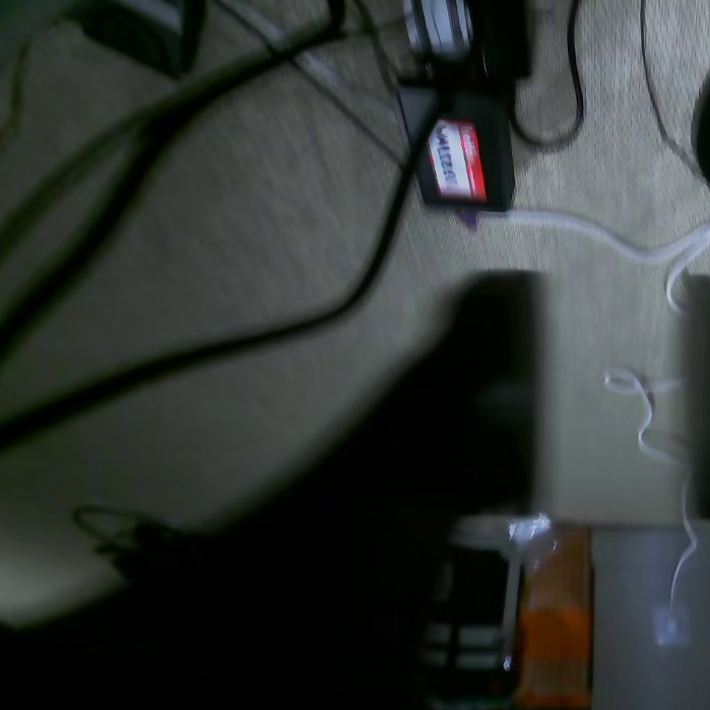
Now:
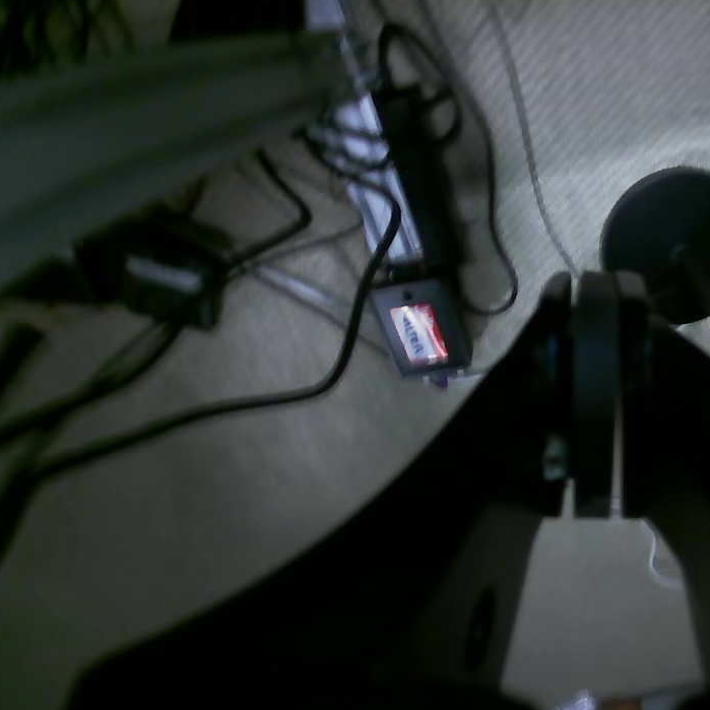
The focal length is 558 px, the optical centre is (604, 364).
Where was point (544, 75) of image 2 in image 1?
out of view
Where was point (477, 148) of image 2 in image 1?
out of view
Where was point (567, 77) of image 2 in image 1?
out of view
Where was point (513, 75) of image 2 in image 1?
out of view
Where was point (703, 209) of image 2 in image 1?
out of view
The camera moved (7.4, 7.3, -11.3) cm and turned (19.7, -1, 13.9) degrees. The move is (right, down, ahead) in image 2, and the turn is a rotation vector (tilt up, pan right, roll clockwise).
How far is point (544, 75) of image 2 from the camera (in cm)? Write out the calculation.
Match in image 1: out of view, so can't triangulate
Depth ≈ 67.7 cm
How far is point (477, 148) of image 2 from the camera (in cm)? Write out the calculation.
Match in image 1: out of view, so can't triangulate
Depth ≈ 71.9 cm
